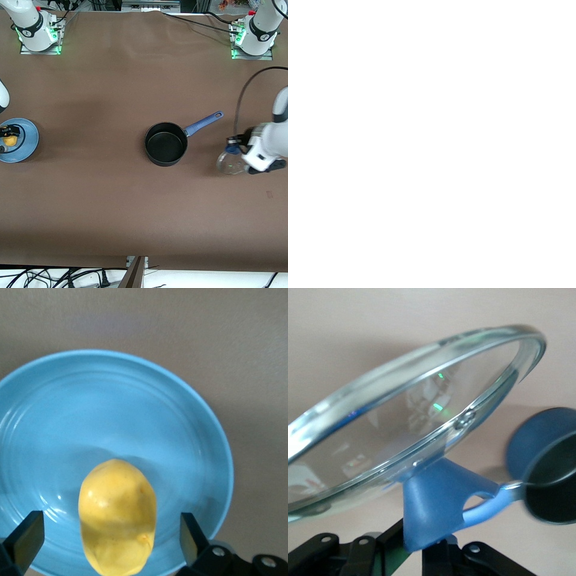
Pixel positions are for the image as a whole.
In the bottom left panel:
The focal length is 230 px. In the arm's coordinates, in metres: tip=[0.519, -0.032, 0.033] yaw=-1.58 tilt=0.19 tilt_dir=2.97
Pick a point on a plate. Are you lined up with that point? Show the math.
Plate: pixel (98, 420)
Going straight down, the gripper lands at: (113, 517)
Offset right in the image ~ -0.011 m
Offset up in the image ~ 0.063 m
Image right, in the arm's axes = (cos(yaw), sin(yaw)) = (cos(-1.58), sin(-1.58)) = (-0.009, -1.000)
Image up, in the arm's axes = (-sin(yaw), cos(yaw)) = (1.000, -0.009)
Move = offset right * image right + offset up * image up = -0.011 * (-0.009, -1.000) + 0.063 * (1.000, -0.009) = (0.063, 0.010) m
Target = tip + move = (0.519, -0.032) + (0.063, 0.010) = (0.582, -0.022) m
Length of the move = sqrt(0.063**2 + 0.010**2) = 0.064 m
Lined up (within 0.02 m)? 0.064 >= 0.02, so no
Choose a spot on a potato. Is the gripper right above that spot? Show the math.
Potato: pixel (116, 522)
Going straight down, the gripper lands at: (113, 517)
Offset right in the image ~ 0.004 m
Offset up in the image ~ 0.012 m, ignoring height (the point only appears below the landing spot because of the viewpoint)
Image right, in the arm's axes = (cos(yaw), sin(yaw)) = (cos(-1.58), sin(-1.58)) = (-0.009, -1.000)
Image up, in the arm's axes = (-sin(yaw), cos(yaw)) = (1.000, -0.009)
Move = offset right * image right + offset up * image up = 0.004 * (-0.009, -1.000) + 0.012 * (1.000, -0.009) = (0.012, -0.004) m
Target = tip + move = (0.519, -0.032) + (0.012, -0.004) = (0.531, -0.036) m
Length of the move = sqrt(0.012**2 + (-0.004)**2) = 0.013 m
Lined up (within 0.02 m)? 0.013 < 0.02, so yes
